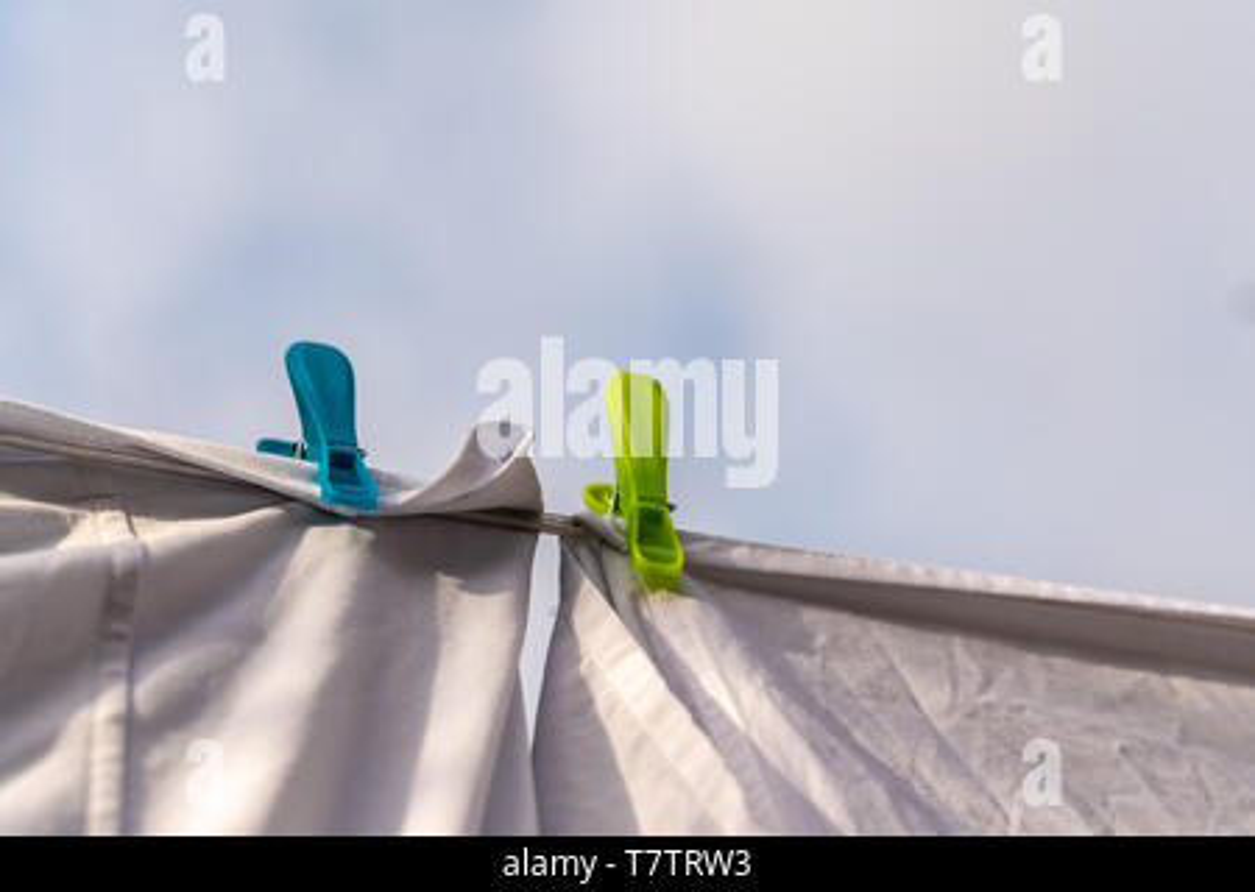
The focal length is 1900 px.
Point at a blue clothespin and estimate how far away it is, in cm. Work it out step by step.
Position in the image: (327, 425)
Edge pixels: (305, 341), (347, 505)
Size in the image = √((347 - 305)² + (505 - 341)²) = 169 px
Actual size ≈ 5.6 cm
Distance from the camera = focal length · actual size / size in the image = 1900 · 5.6 / 169 = 63.0 cm
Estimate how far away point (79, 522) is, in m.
0.588
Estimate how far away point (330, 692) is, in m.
0.534
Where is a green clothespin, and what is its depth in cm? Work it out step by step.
Position in the image: (640, 478)
Edge pixels: (626, 372), (653, 586)
Size in the image = √((653 - 626)² + (586 - 372)²) = 216 px
Actual size ≈ 7.3 cm
Distance from the camera = focal length · actual size / size in the image = 1900 · 7.3 / 216 = 64.2 cm
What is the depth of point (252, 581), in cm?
57.8
